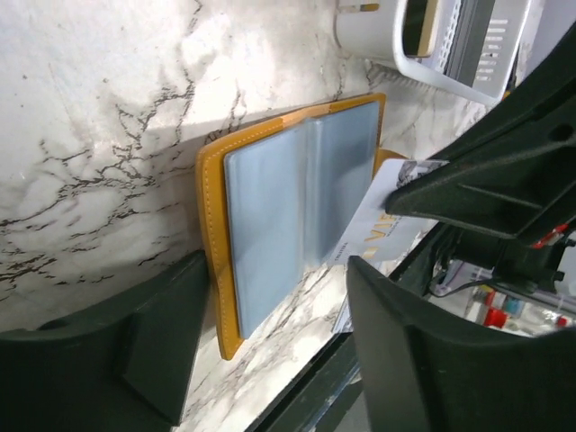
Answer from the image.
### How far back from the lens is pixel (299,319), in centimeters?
about 25.3cm

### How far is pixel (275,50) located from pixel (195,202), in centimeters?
about 7.7cm

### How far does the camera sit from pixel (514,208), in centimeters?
about 19.3cm

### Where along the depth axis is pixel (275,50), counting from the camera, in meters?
about 0.158m

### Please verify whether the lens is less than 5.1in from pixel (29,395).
yes

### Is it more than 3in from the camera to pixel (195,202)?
yes

